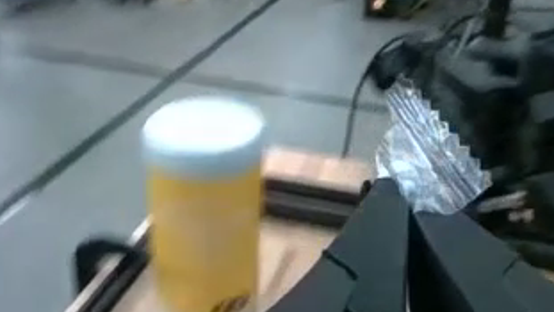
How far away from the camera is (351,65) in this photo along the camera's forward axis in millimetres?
3558

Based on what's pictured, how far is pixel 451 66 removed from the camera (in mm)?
693

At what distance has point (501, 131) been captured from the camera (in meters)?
0.602

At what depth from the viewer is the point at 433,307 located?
3.16 inches

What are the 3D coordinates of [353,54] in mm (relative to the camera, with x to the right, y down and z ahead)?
(506, -665, 3709)

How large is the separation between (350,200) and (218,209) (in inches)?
11.84

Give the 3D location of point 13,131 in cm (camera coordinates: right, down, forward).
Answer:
(-118.1, -12.1, 277.7)

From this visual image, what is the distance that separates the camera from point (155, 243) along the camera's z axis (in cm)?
56.4

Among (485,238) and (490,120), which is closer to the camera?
(485,238)

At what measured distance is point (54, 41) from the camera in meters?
3.727

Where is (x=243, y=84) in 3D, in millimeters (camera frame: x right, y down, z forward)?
(-179, -403, 3265)

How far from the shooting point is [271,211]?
0.772 m

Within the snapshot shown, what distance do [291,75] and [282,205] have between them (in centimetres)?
265.6

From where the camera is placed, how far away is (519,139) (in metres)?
0.531

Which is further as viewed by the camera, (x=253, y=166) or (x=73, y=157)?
(x=73, y=157)

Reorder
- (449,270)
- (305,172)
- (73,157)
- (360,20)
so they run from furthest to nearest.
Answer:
(360,20), (73,157), (305,172), (449,270)

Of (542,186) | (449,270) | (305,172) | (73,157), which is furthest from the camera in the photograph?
(73,157)

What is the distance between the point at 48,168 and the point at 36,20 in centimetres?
191.2

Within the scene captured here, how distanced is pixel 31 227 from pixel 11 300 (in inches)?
14.13

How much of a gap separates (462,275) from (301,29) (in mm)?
4120

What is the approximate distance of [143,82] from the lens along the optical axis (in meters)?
3.247

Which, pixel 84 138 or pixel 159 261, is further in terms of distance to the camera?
pixel 84 138

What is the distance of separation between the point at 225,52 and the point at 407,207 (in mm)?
3656
